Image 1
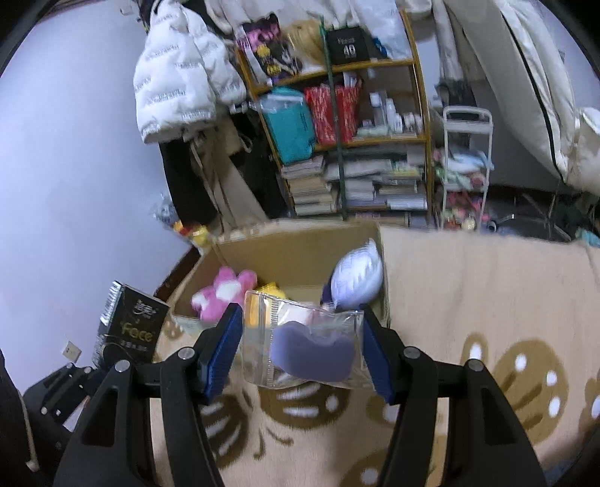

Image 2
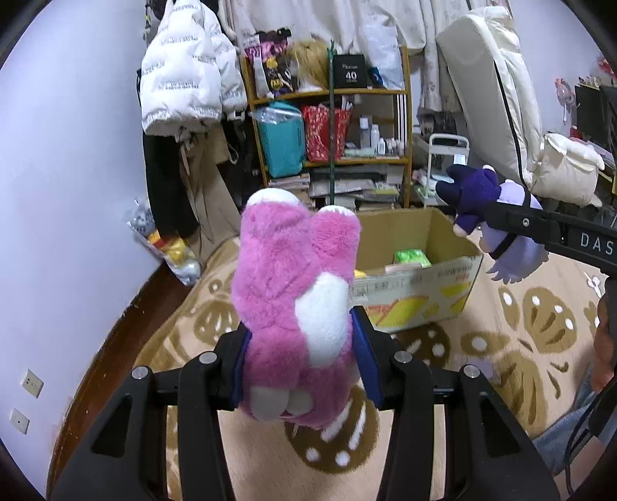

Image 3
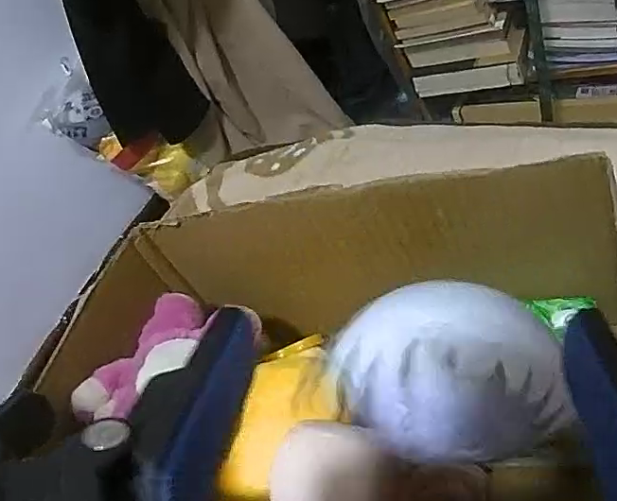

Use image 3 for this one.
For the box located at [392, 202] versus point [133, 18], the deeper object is point [133, 18].
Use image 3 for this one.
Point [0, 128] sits 41.0 inches from the camera.
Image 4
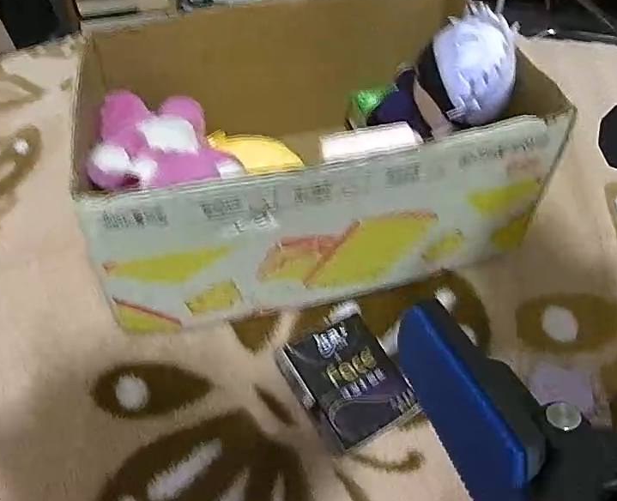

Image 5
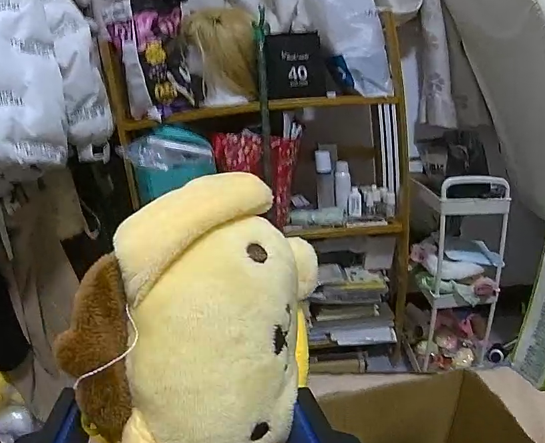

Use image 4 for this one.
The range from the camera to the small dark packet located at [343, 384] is 10.1 inches.
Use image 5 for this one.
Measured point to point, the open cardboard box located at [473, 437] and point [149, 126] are 35.2 inches apart.
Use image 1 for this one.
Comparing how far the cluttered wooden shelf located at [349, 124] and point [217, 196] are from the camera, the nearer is the cluttered wooden shelf located at [349, 124].
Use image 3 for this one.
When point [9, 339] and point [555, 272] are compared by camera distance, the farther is point [9, 339].
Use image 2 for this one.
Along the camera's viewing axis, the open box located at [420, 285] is 9.7 inches out.
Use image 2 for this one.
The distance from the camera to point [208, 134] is 35.1 inches.
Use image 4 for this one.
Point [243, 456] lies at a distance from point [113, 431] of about 2.6 inches.
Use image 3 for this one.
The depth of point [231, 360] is 4.3 inches.
